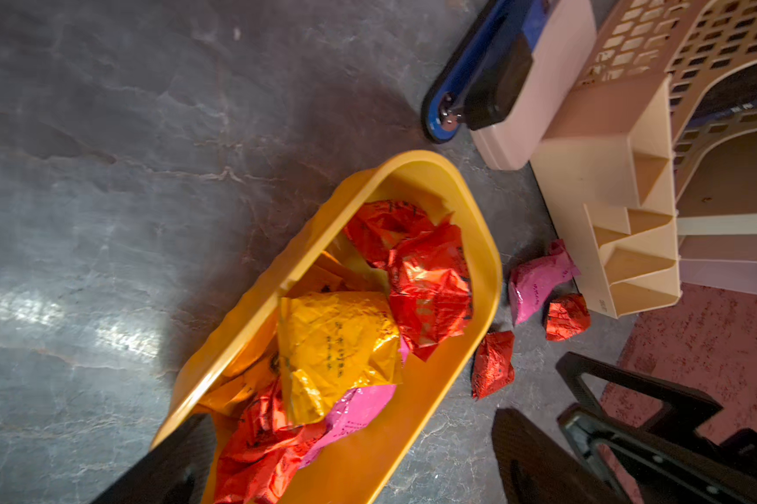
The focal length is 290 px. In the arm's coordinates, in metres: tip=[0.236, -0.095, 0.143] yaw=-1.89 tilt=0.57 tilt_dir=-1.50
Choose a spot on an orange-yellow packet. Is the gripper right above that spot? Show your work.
Orange-yellow packet: pixel (338, 330)
Going straight down, the gripper lands at: (300, 349)
Error right in the picture ≈ 0.023 m
Error up in the picture ≈ 0.000 m
Picture right, in the arm's axes = (cos(yaw), sin(yaw)) = (cos(-1.89), sin(-1.89)) = (-0.314, -0.949)
Picture up, in the arm's axes = (-sin(yaw), cos(yaw)) = (0.949, -0.314)
Move = error right × picture right + error up × picture up = 0.023 × (-0.314, -0.949) + 0.000 × (0.949, -0.314) = (-0.007, -0.022) m
Target = tip + move = (0.236, -0.095) + (-0.007, -0.022) = (0.229, -0.117) m
Distance to move = √((-0.007)² + (-0.022)²) = 0.023 m
Lined up (within 0.02 m)? 0.023 ≥ 0.02, so no
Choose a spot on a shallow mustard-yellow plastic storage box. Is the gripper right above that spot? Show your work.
Shallow mustard-yellow plastic storage box: pixel (332, 490)
Going straight down, the gripper lands at: (300, 349)
Error right in the picture ≈ 0.033 m
Error up in the picture ≈ -0.145 m
Picture right, in the arm's axes = (cos(yaw), sin(yaw)) = (cos(-1.89), sin(-1.89)) = (-0.314, -0.949)
Picture up, in the arm's axes = (-sin(yaw), cos(yaw)) = (0.949, -0.314)
Move = error right × picture right + error up × picture up = 0.033 × (-0.314, -0.949) + (-0.145) × (0.949, -0.314) = (-0.148, 0.014) m
Target = tip + move = (0.236, -0.095) + (-0.148, 0.014) = (0.088, -0.081) m
Distance to move = √((-0.148)² + 0.014²) = 0.149 m
Lined up (within 0.02 m)? 0.149 ≥ 0.02, so no
